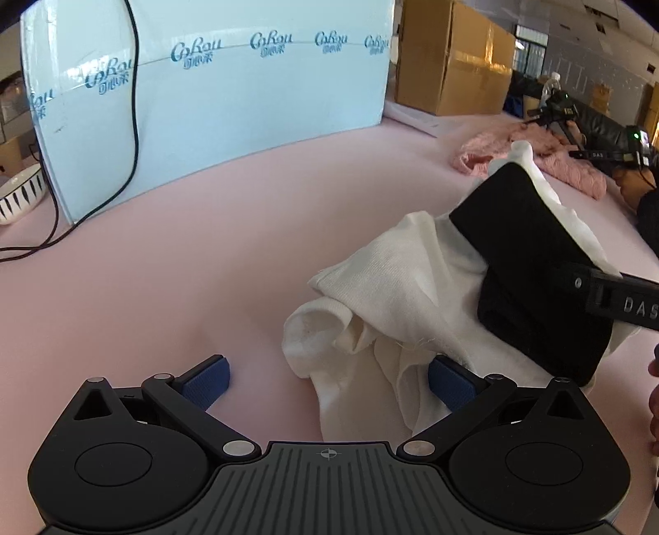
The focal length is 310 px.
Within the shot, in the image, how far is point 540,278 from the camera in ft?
0.505

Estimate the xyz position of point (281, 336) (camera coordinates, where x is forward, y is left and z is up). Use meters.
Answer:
(0.166, 0.028, -0.029)

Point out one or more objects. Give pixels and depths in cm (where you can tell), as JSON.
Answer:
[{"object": "light blue board", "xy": [231, 98], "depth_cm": 28.5}, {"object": "pink table", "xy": [185, 267], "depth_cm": 20.2}, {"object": "striped bowl", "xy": [21, 196]}, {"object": "black panel", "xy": [534, 254], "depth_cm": 15.8}, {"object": "black cable", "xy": [132, 103]}]

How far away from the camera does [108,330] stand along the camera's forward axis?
0.158m

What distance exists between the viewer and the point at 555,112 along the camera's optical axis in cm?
50.4

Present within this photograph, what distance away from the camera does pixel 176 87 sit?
23.5 centimetres

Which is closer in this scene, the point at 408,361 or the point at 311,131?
the point at 408,361

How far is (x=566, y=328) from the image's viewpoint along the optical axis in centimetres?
14.1

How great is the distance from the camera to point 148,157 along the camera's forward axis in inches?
10.48

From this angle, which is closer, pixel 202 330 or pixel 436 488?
pixel 436 488

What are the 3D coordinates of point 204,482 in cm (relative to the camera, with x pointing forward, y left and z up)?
(4.8, 2.5, -4.0)

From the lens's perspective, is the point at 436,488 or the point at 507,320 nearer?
the point at 436,488

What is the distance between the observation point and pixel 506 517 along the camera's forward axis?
1.38 inches

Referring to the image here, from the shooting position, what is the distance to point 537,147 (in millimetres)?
434

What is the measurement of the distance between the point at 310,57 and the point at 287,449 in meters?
0.402

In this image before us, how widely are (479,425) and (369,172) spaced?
0.297 meters

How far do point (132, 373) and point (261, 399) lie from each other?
3.05 inches

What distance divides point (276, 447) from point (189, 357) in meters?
0.113
